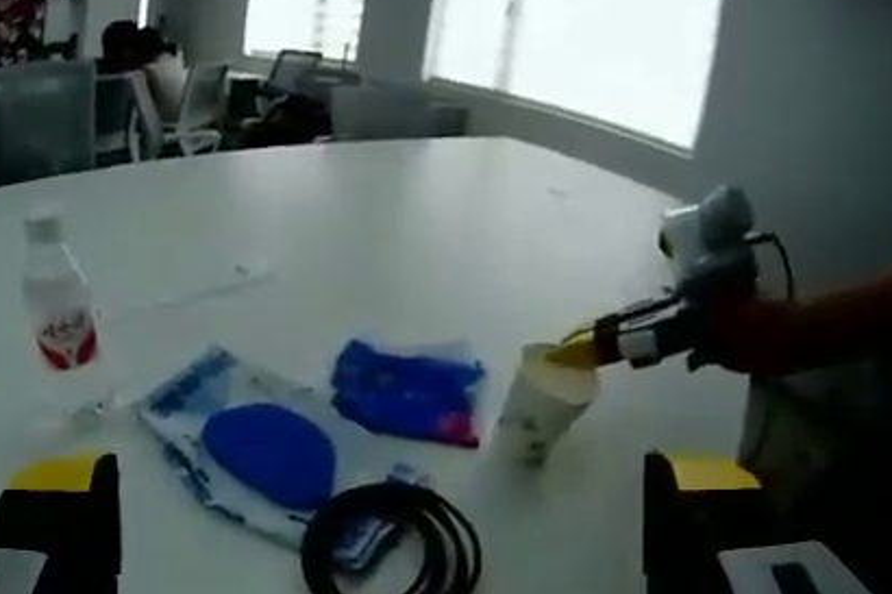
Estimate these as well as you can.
Someone faces the lens and wants the paper cup at (547, 397). Starting from the bottle at (55, 281), which way should they reach, their left or right?
left
Pushed sideways the short way to the frame's border, which border does the bottle at (55, 281) hit, left or right?
left
Cropping in from just one edge, from which edge, top or bottom, would the bottle at (55, 281) survive longer than the small blue packet at (416, 394)?
bottom
